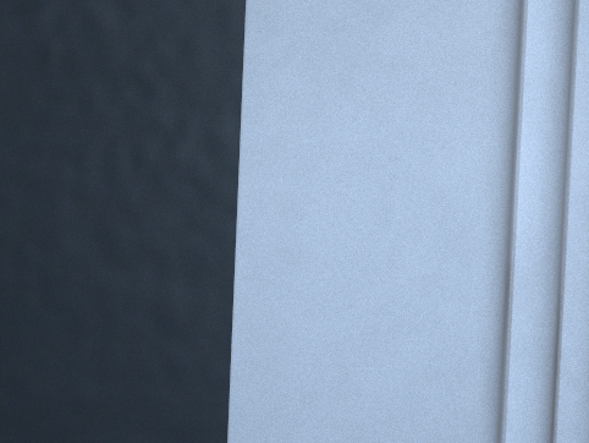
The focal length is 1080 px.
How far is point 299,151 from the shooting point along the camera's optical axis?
309mm

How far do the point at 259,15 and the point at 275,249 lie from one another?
67mm

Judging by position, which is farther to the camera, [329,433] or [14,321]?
[14,321]

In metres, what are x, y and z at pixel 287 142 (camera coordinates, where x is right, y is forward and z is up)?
(0.00, 0.31, 0.02)

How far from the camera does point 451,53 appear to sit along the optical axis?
0.30 metres

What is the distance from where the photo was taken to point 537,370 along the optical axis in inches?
12.0

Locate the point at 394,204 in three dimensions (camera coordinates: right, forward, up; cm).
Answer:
(3, 30, 0)

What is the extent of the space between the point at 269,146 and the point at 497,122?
0.07 metres

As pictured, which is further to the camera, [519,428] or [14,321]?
[14,321]

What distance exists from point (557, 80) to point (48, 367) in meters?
0.19

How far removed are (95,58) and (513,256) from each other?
15 centimetres

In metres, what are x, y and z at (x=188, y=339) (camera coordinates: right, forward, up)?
(-0.03, 0.35, -0.04)

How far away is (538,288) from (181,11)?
0.14 m

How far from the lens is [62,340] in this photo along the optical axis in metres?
0.37

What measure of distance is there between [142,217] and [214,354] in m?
0.05

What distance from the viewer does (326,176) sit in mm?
308

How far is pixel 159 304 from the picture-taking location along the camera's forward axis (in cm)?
36

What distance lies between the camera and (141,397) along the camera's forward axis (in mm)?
359

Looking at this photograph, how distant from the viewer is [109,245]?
1.19ft

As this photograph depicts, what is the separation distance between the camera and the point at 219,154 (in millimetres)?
350
